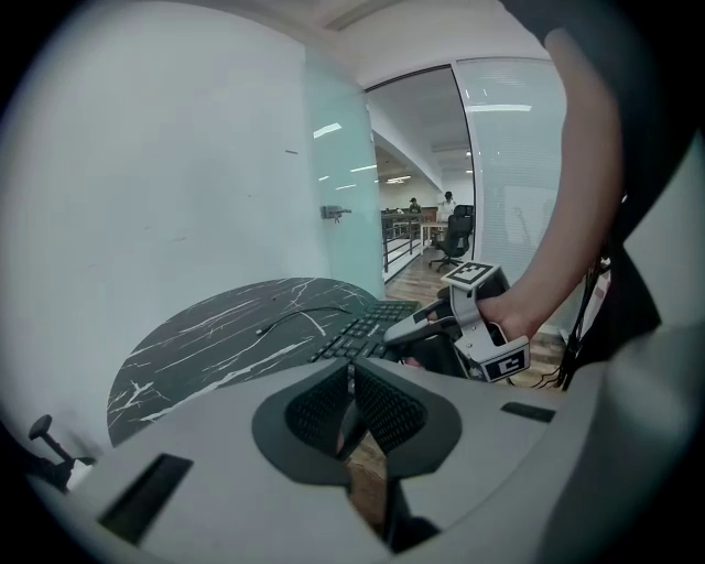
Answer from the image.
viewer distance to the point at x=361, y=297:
524 mm.
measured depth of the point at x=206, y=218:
572 mm.
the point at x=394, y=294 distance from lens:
2143 mm.
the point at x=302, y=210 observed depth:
973 mm.
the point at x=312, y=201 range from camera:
1018 mm.
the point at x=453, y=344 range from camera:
181 mm.
